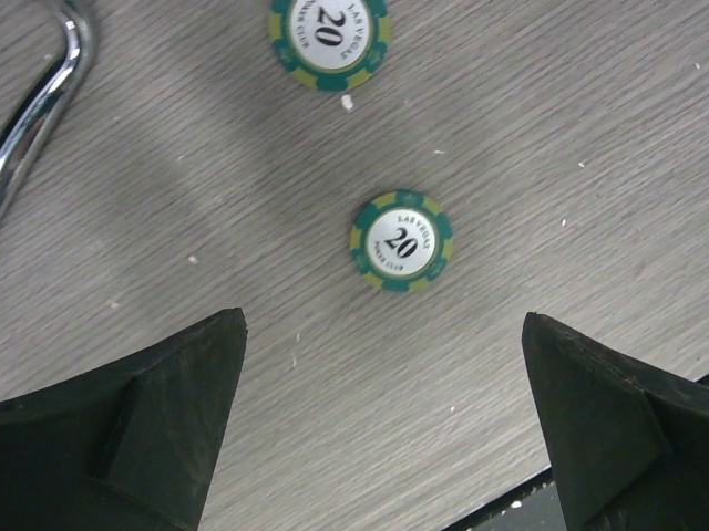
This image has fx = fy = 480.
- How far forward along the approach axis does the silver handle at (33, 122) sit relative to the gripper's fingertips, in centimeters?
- Still 4.8cm.
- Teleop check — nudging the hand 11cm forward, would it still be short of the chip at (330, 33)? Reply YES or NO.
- NO
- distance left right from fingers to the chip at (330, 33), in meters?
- About 0.017m to the left.
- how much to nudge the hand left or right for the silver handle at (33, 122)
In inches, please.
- Roughly 4.3in to the left for the silver handle at (33, 122).
